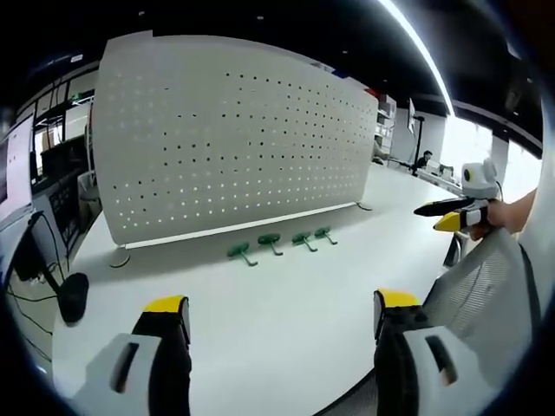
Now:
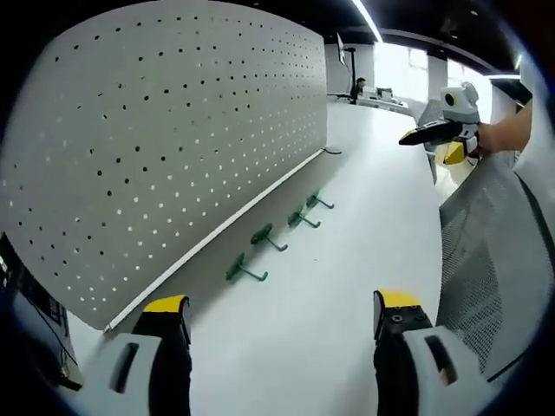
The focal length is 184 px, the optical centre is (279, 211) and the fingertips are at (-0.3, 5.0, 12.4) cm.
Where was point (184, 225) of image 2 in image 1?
[205, 211]
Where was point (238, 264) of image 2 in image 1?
[240, 249]
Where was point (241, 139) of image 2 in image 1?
[281, 168]
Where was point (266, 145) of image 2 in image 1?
[301, 179]
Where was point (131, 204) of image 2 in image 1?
[176, 178]
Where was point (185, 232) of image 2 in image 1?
[204, 216]
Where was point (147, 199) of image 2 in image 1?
[188, 181]
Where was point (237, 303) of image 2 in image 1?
[225, 272]
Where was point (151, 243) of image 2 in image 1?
[178, 209]
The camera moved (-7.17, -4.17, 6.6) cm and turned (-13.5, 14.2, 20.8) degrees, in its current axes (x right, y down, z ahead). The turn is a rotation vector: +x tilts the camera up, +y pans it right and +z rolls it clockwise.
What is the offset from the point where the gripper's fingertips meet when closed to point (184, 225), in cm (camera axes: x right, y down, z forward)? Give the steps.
In image 1: (205, 211)
Lens distortion: too large to triangulate
Depth ≈ 23.6 cm
Right of the camera ≈ -13.6 cm
Down from the camera ≈ 2.0 cm
Offset = (right, down, depth) - fingertips = (-13.6, 2.0, 23.6) - (-0.3, 5.0, 12.4) = (-13.3, -3.0, 11.2) cm
If I closed now, would that point be between the fingertips? no
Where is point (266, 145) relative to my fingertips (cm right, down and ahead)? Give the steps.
In image 1: (301, 179)
Lens distortion: small
With the camera's turn undone = (301, 179) rotated by (13.5, -14.2, -20.8) degrees = (234, 134)
Disparity in x = 234 - 266 = -32 px
Pixels from centre = 234 - 279 = -45 px
Depth = (focal length · move right - pixels from centre · move ahead) / disparity = (184 · (-7.17) - (-45) · 6.6) / (-32) = (-1319.28 - (-297)) / (-32) = -1022.28 / (-32) = 31.9 cm
Right of the camera ≈ -2.4 cm
Down from the camera ≈ -12.1 cm
Offset = (right, down, depth) - fingertips = (-2.4, -12.1, 31.9) - (-0.3, 5.0, 12.4) = (-2.1, -17.1, 19.5) cm
If I closed now, would that point be between the fingertips? no
